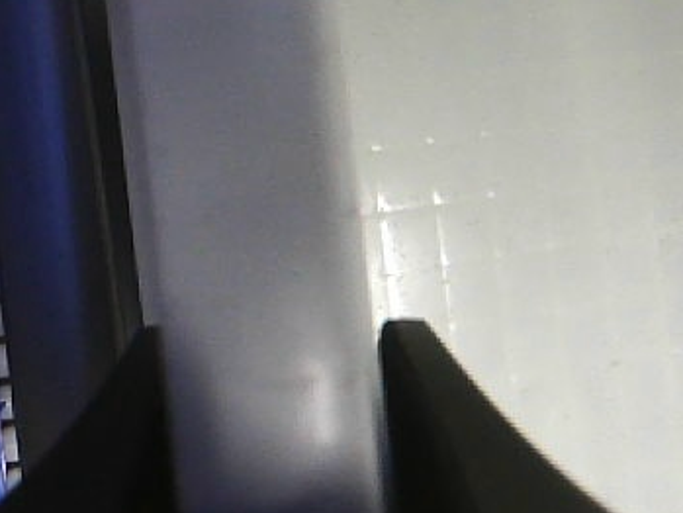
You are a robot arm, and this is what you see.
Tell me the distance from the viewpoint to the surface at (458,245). About 295 millimetres
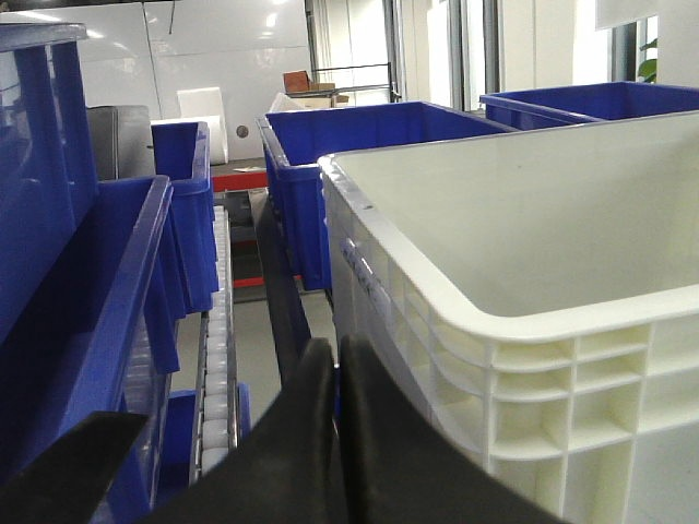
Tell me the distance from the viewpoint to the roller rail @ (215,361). About 592 millimetres
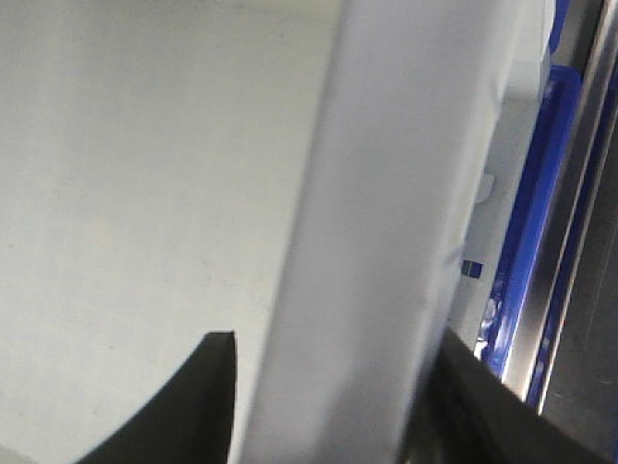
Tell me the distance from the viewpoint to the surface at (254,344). About 303 millimetres
